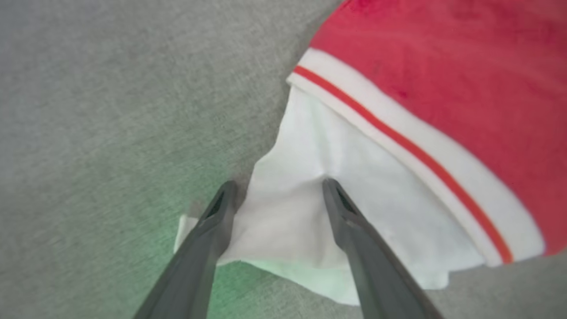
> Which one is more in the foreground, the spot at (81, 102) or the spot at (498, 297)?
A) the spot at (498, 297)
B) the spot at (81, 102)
B) the spot at (81, 102)
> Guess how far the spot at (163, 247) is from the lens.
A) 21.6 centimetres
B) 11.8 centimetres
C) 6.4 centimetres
B) 11.8 centimetres
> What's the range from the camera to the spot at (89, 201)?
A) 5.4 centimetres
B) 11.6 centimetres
B) 11.6 centimetres
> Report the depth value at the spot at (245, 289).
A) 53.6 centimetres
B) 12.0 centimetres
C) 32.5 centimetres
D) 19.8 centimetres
B) 12.0 centimetres
